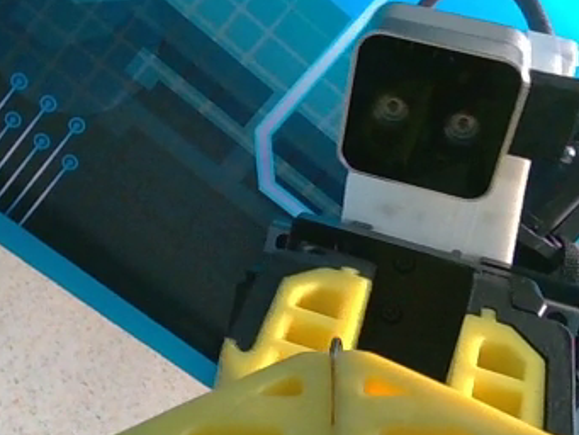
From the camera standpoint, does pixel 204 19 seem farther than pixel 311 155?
No

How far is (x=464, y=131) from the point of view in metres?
0.166

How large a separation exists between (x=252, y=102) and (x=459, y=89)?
553mm

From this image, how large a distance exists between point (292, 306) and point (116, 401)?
1.778 ft

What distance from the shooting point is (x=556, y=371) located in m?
0.149

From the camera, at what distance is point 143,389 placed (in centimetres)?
68.7

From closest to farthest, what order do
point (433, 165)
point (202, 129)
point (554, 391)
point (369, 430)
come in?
1. point (369, 430)
2. point (554, 391)
3. point (433, 165)
4. point (202, 129)

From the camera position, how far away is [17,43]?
678mm

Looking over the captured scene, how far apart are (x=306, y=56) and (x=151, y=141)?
191mm

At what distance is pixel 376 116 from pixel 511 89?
35 mm

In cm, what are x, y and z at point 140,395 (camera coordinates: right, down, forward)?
(-14.6, 17.2, 67.7)

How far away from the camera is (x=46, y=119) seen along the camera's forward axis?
71.0 cm

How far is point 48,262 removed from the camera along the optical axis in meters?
0.744

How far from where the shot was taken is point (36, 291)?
0.682m

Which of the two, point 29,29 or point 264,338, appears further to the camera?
point 29,29

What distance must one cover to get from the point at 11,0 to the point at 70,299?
31.2 centimetres

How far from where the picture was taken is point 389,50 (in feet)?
0.522

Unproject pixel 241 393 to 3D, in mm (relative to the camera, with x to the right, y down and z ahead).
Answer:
(-5, 20, 80)

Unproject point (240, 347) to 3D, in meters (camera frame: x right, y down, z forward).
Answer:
(-0.010, 0.027, 0.143)

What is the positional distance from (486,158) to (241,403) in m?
0.113

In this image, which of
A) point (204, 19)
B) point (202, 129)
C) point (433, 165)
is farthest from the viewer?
point (202, 129)

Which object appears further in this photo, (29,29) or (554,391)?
(29,29)

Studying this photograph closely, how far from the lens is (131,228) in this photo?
2.491 ft
